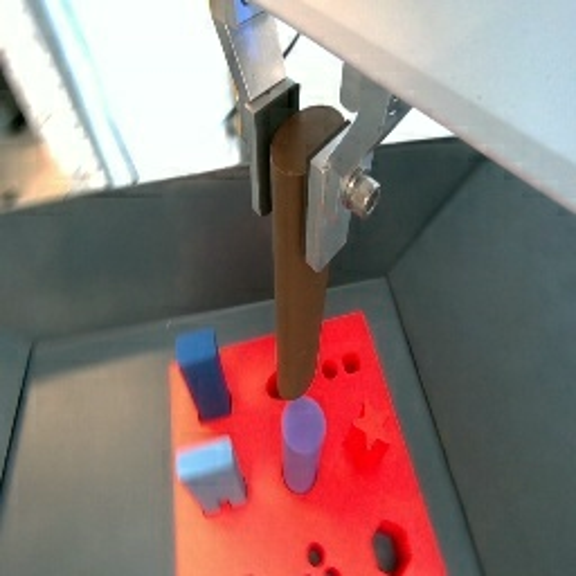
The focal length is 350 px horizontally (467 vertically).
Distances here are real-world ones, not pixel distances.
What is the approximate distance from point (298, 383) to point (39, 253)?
1.113 ft

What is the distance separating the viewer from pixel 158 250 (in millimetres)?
423

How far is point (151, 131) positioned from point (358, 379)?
13.62 inches

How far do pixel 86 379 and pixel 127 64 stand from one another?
0.985 ft

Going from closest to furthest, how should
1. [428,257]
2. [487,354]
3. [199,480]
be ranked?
1. [199,480]
2. [487,354]
3. [428,257]

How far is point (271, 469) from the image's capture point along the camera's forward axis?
0.34 m

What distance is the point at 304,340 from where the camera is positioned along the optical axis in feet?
0.68

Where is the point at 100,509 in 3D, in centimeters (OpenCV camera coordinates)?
(-19.5, 17.9, 37.3)

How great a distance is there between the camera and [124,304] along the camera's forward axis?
45.1cm

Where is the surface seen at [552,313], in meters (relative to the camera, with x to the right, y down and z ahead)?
(0.264, 0.019, 0.339)

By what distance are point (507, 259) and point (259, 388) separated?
0.950 feet

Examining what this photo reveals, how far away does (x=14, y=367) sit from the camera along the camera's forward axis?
43.3 centimetres

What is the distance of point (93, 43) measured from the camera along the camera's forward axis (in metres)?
0.39

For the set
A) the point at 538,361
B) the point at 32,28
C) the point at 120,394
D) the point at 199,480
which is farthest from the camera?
the point at 120,394

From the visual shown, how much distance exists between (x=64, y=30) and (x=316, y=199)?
34.7cm

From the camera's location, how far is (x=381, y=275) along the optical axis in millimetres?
502

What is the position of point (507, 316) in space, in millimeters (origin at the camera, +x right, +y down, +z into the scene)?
(240, 23, 369)

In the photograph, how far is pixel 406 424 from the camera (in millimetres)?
409

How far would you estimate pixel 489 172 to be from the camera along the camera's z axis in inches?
16.36

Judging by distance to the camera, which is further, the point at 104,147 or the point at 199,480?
the point at 104,147

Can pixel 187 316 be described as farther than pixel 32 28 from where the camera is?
Yes

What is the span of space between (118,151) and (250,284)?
200mm

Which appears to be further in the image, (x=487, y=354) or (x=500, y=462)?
(x=487, y=354)
